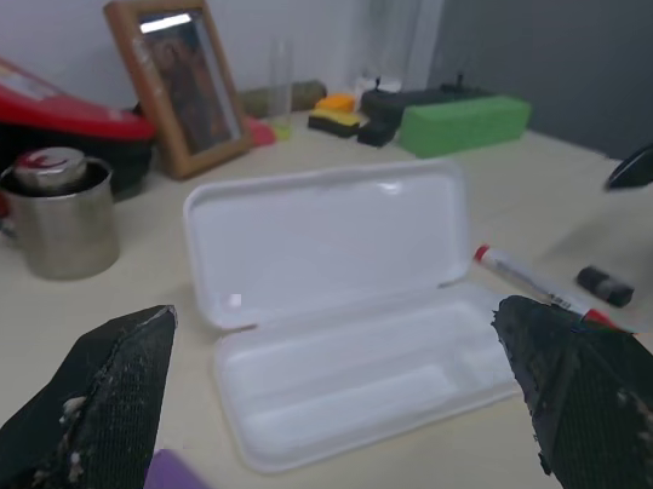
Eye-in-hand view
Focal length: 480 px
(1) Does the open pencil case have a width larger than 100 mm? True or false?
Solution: True
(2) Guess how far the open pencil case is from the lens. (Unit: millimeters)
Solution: 331
